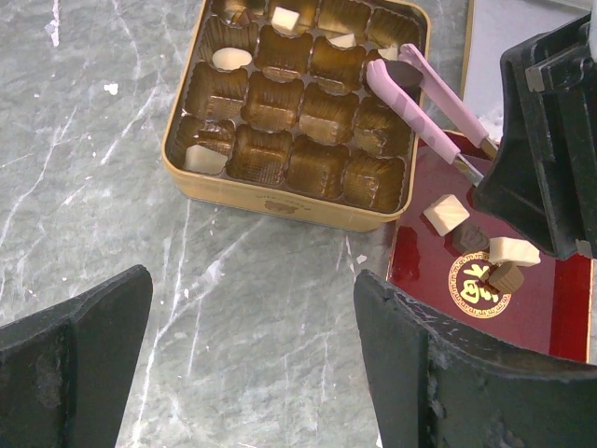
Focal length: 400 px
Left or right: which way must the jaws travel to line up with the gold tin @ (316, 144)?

Right.

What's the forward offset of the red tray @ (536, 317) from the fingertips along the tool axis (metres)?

Approximately 0.073 metres.

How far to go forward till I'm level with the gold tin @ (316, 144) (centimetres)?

Approximately 16.5 centimetres.

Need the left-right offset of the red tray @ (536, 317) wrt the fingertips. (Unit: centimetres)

Right 23.1 centimetres.

